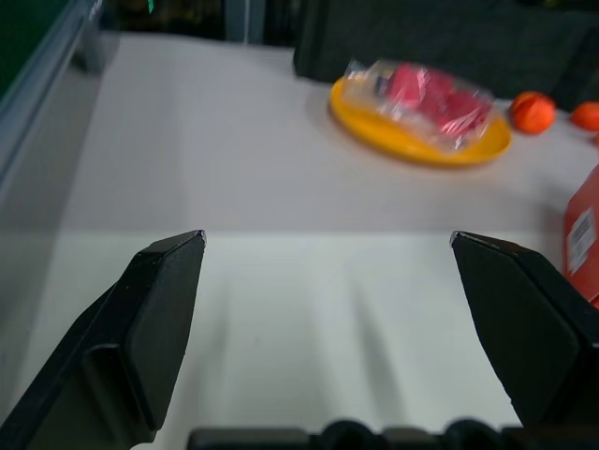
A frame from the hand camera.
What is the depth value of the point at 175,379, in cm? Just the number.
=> 7.8
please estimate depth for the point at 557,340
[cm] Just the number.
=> 6.4
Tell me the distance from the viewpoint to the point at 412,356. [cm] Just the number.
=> 17.7
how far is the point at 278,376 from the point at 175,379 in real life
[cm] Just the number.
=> 9.2
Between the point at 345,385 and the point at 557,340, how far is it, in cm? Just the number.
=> 11.4
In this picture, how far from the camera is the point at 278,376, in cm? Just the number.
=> 16.2
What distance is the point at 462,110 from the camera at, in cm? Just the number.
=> 34.0
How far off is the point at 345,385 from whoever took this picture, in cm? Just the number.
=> 16.3
